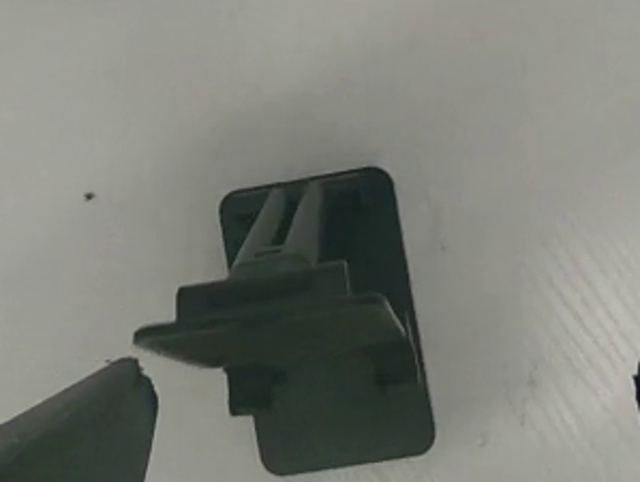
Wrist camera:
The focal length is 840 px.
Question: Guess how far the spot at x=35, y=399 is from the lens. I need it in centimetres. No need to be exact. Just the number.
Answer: 36

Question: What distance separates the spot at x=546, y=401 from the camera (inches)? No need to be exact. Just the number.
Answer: 13

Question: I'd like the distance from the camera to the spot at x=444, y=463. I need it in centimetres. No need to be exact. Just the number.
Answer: 33

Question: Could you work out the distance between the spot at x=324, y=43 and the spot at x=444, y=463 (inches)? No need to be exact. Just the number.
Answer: 7

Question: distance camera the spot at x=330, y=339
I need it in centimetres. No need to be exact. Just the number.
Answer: 26

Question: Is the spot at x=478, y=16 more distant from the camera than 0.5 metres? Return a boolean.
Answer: False

